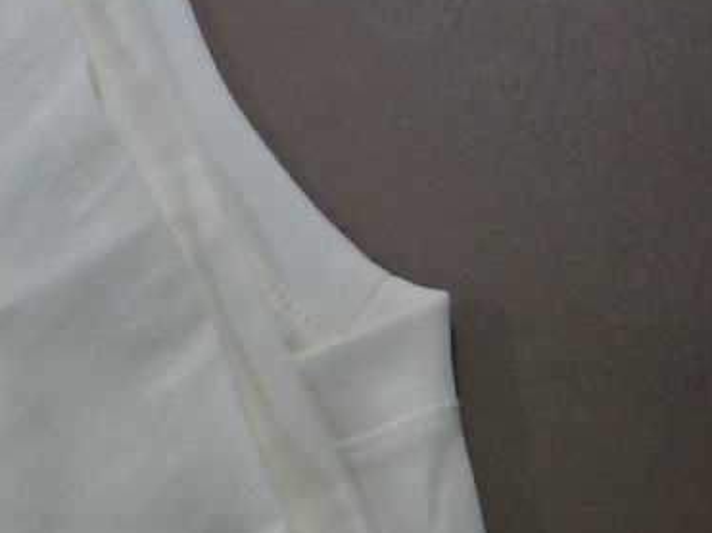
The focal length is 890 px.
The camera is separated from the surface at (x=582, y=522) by 16 cm.
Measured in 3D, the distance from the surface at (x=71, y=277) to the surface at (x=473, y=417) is 10 cm.
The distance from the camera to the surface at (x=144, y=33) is 22 cm.
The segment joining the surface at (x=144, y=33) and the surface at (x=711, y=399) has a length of 16 cm.
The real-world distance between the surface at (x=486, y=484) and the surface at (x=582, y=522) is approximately 2 cm.
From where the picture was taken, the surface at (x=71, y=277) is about 20 cm away.
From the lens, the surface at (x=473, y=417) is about 18 cm away.
